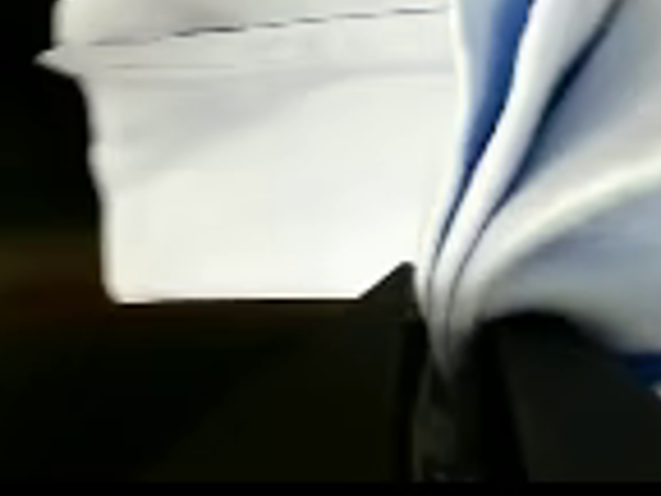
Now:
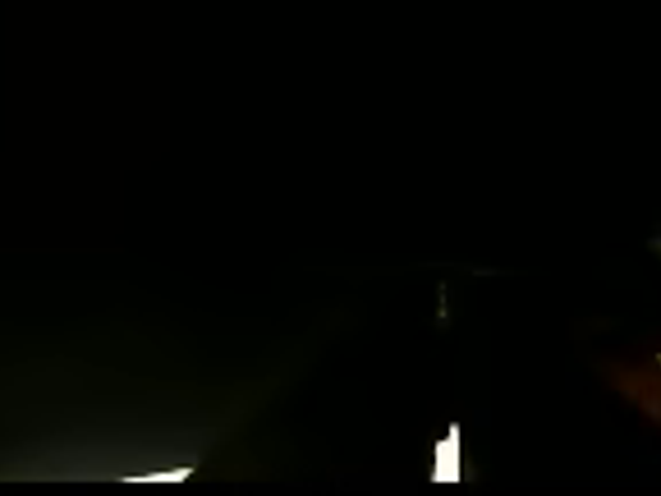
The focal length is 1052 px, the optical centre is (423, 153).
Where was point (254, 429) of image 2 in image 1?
on the gripper
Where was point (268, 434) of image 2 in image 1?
on the gripper
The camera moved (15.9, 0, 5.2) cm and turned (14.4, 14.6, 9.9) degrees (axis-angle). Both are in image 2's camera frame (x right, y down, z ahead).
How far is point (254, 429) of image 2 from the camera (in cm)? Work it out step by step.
Match in image 1: it moves with the camera, so can't triangulate
Estimated depth ≈ 13.0 cm
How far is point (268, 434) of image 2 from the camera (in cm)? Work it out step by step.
Match in image 1: it moves with the camera, so can't triangulate
Estimated depth ≈ 12.8 cm
